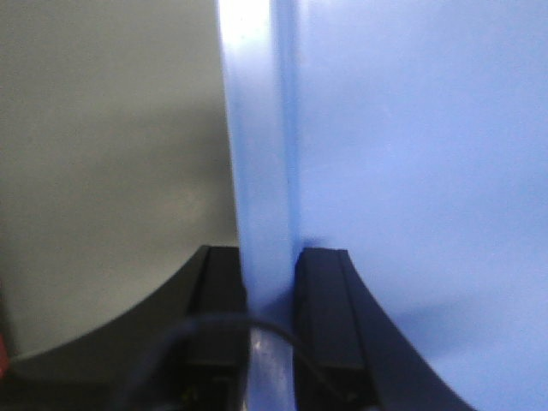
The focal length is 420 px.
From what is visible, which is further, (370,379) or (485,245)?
(485,245)

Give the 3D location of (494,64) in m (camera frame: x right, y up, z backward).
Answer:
(0.067, 0.036, -0.124)

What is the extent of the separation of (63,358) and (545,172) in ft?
0.46

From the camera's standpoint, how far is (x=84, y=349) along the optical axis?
0.216ft

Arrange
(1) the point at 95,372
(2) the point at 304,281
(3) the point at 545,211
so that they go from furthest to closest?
(3) the point at 545,211, (2) the point at 304,281, (1) the point at 95,372

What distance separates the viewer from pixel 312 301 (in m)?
0.09

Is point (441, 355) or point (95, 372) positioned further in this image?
point (441, 355)

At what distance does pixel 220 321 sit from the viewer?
0.09 metres

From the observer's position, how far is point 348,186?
133 mm

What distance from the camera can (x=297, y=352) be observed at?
0.273 ft

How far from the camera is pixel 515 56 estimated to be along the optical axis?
0.408ft

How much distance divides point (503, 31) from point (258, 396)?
12.2cm

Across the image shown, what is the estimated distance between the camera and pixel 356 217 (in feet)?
0.45

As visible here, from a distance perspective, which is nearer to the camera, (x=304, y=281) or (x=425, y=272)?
(x=304, y=281)

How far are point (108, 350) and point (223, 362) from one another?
19mm

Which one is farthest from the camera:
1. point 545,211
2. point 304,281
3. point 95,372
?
point 545,211

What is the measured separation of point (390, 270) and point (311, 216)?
33 mm

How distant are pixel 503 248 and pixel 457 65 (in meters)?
0.06

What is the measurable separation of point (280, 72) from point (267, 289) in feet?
0.17

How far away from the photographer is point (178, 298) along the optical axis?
0.08 meters

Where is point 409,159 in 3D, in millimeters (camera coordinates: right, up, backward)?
(45, 8, -132)

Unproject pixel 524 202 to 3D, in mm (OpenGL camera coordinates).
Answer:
(84, -5, -137)

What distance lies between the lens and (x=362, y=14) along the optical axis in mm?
119
